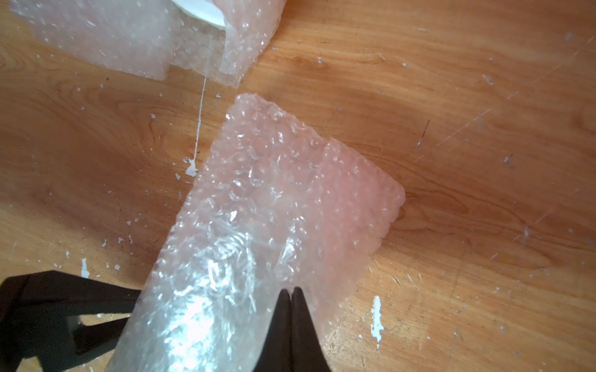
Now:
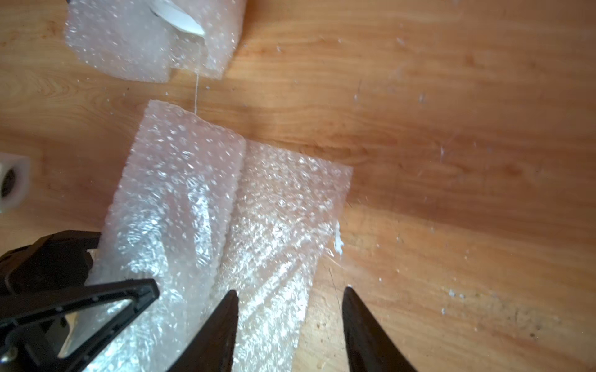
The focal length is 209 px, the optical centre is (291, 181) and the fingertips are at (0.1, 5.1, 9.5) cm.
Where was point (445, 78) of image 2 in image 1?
[542, 139]
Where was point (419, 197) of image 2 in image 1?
[489, 285]
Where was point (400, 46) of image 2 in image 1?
[487, 86]
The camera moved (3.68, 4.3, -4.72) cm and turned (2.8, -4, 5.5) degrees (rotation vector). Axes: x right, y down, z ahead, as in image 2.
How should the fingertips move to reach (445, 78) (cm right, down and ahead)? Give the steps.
Same point in image 1: (542, 139)
Lens distortion: small
Without the rotation = (542, 139) rotated by (-2.8, 4, -5.5) degrees = (572, 120)
Shift in x = 572 − 445 = 127 px
Pixels from centre = 572 − 291 = 281 px
Depth = (focal length × move right − pixels from centre × move ahead) / shift = (209 × 3.68 − 281 × (-4.72)) / 127 = (769.12 − (-1326.32)) / 127 = 2095.44 / 127 = 16.5 cm
Right of the camera ≈ 12.2 cm
Down from the camera ≈ -7.6 cm
Offset = (right, down, depth) − fingertips = (12.2, -7.6, 16.5) − (0.1, 5.1, 9.5) = (12.1, -12.7, 7.0) cm
Between the fingers? no
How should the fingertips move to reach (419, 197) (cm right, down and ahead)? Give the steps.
Same point in image 1: (489, 285)
Lens distortion: small
Without the rotation = (489, 285) rotated by (-2.8, 4, -5.5) degrees = (535, 284)
Shift in x = 535 − 419 = 116 px
Pixels from centre = 535 − 291 = 244 px
Depth = (focal length × move right − pixels from centre × move ahead) / shift = (209 × 3.68 − 244 × (-4.72)) / 116 = (769.12 − (-1151.68)) / 116 = 1920.8 / 116 = 16.6 cm
Right of the camera = (x − centre x) × depth / focal length = (419 − 291) × 16.6 / 209 = 10.2 cm
Down from the camera = (y − centre y) × depth / focal length = (197 − 181) × 16.6 / 209 = 1.3 cm
Offset = (right, down, depth) − fingertips = (10.2, 1.3, 16.6) − (0.1, 5.1, 9.5) = (10.1, -3.8, 7.1) cm
Between the fingers? no
